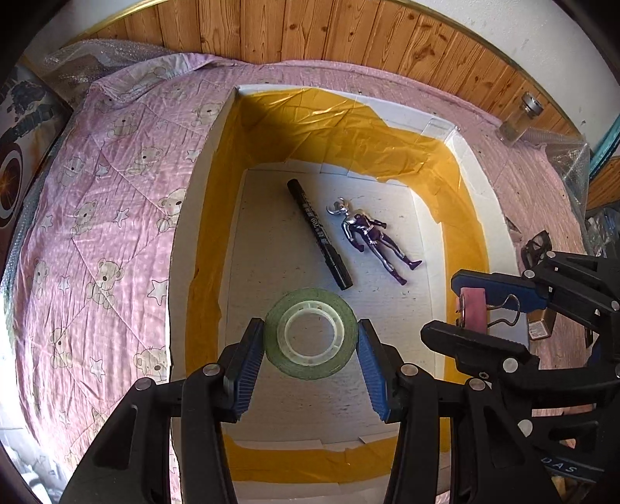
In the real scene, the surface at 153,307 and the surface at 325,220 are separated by 20.7 cm, point to point.
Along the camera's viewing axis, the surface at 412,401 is 5.8 cm out.
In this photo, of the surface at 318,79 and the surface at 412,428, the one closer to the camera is the surface at 412,428.
